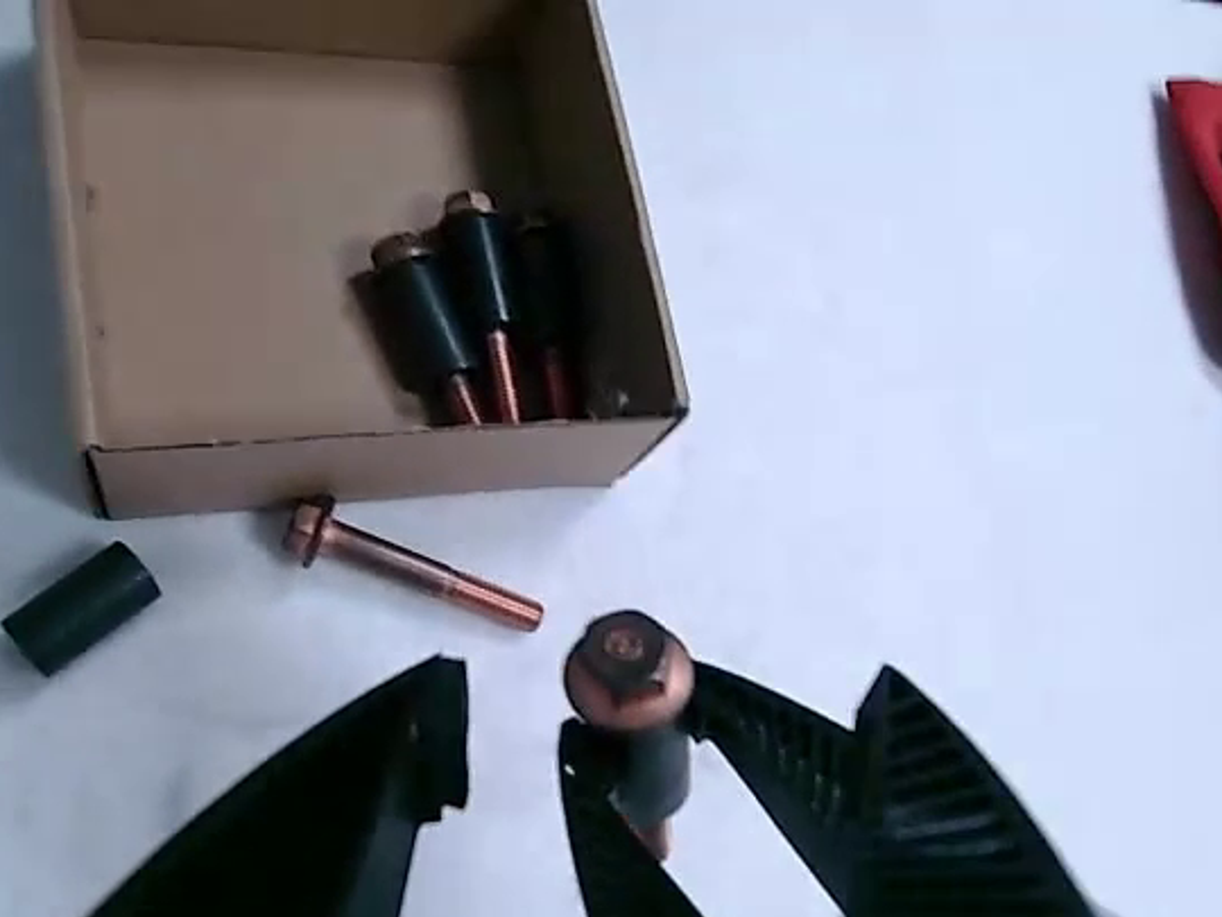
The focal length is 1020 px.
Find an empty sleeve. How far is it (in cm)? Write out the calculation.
Location: (82, 607)
Edges: (59, 577), (103, 637)
Size in pixels = sqrt((103 - 59)^2 + (637 - 577)^2) = 74 px
Real size ≈ 1.9 cm
Depth = focal length * real size / size in pixels = 1020 * 1.9 / 74 = 26.2 cm
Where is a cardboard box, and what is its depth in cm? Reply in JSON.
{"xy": [227, 250], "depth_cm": 31.4}
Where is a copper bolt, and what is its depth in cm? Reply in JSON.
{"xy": [625, 673], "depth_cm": 16.6}
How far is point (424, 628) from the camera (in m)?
0.29
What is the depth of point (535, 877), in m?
0.28
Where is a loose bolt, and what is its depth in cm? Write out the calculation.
Location: (419, 567)
Edges: (290, 522), (517, 591)
Size in pixels = sqrt((517 - 290)^2 + (591 - 522)^2) = 237 px
Real size ≈ 6.9 cm
Depth = focal length * real size / size in pixels = 1020 * 6.9 / 237 = 29.7 cm
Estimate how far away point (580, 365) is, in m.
0.33
